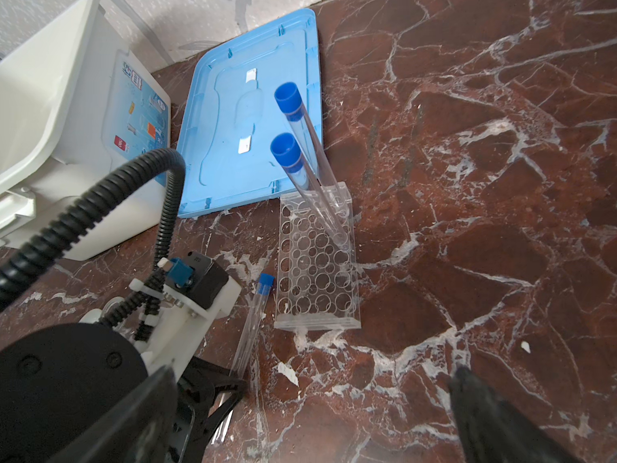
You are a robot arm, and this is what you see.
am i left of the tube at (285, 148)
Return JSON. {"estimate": false}
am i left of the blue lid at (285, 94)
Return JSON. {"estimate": false}
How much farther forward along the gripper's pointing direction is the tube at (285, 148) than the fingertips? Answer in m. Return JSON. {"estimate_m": 0.098}
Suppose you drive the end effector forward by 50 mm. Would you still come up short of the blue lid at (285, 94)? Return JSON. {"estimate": true}
